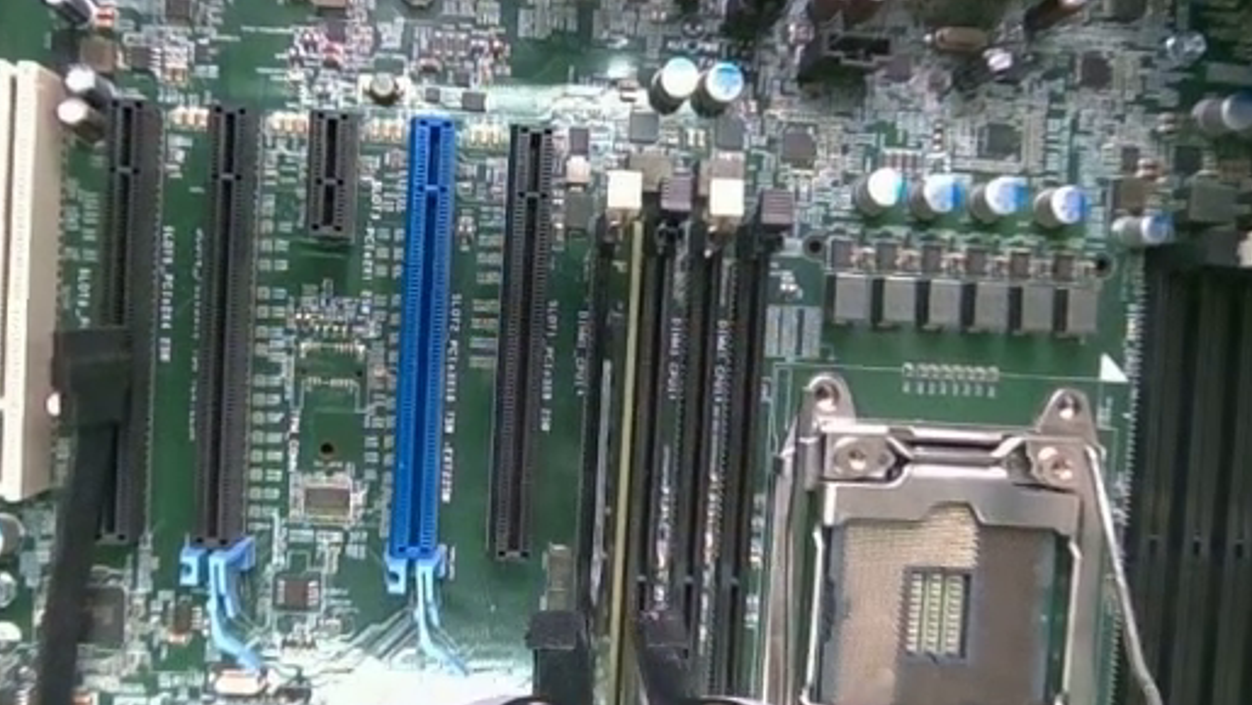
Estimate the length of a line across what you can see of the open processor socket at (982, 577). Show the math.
True span ≈ 7.6 cm
Edges: (774, 562), (1101, 587)
Apparent span = √((1101 - 774)² + (587 - 562)²) = 328 px
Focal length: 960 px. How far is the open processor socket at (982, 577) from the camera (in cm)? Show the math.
Distance = focal length · true span / apparent span = 960 · 7.6 / 328 = 22.2 cm
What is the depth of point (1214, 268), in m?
0.201
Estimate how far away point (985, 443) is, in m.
0.209
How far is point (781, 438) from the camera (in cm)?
21.0
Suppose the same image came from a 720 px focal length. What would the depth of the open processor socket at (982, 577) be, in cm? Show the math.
Distance = focal length · true span / apparent span = 720 · 7.6 / 328 = 16.7 cm
